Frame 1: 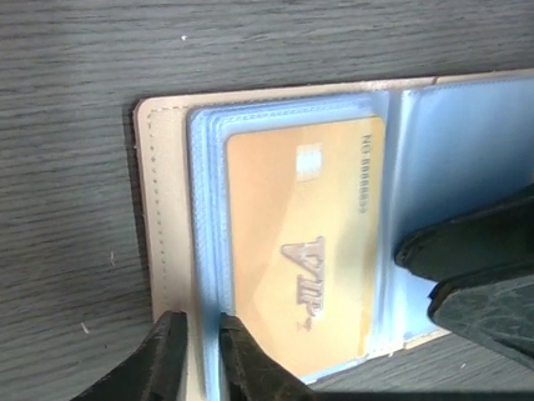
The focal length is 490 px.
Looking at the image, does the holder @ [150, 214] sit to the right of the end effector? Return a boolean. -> false
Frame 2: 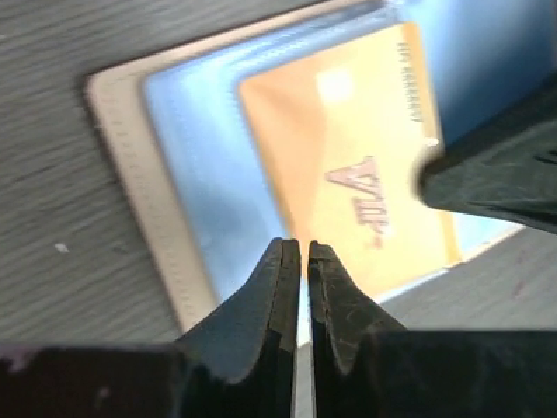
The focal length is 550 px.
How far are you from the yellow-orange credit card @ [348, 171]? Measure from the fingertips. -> 3.0 centimeters
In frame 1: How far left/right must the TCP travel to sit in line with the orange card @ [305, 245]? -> 3.4 centimeters right
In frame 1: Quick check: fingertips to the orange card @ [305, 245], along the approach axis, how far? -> 2.5 centimeters
